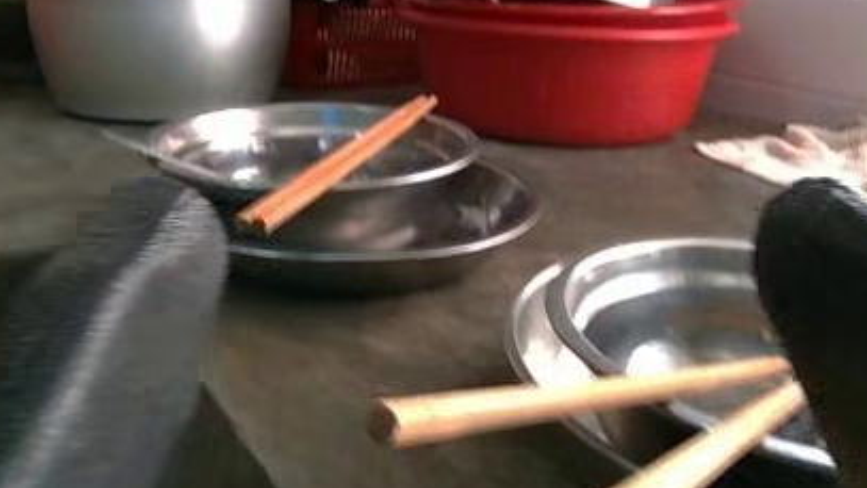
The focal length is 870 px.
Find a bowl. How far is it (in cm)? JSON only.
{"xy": [414, 244], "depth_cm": 37.0}
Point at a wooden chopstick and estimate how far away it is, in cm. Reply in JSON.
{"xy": [263, 216], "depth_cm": 29.0}
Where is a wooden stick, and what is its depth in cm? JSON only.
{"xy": [405, 420], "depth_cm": 13.3}
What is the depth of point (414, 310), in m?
0.356
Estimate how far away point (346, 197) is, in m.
0.347
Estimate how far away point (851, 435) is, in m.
0.081
